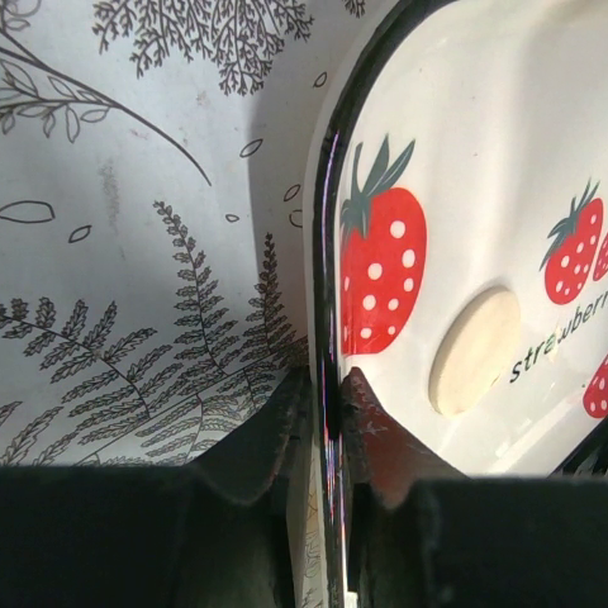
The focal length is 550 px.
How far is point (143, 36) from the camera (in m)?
0.088
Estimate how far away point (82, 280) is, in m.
0.098
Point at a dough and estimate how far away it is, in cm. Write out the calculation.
Position in the image: (475, 355)
Endpoints: (441, 413), (511, 293)
Size in the image = √((511 - 441)² + (413 - 293)²) = 139 px
Physical size ≈ 5.3 cm
Depth = focal length × physical size / size in the image = 550 × 5.3 / 139 = 21.0 cm
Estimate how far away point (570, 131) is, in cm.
18.9
